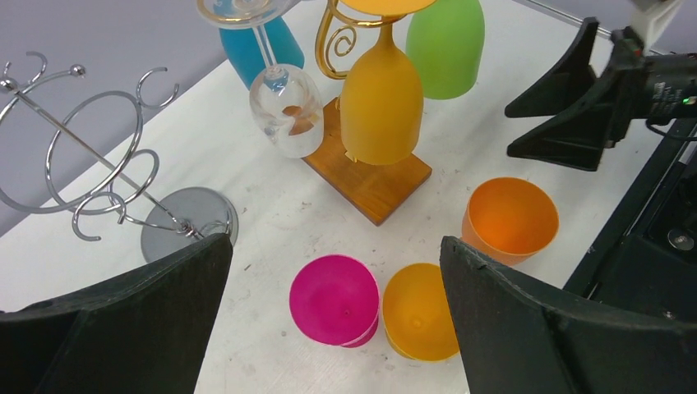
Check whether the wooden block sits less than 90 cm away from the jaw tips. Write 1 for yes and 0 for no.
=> 1
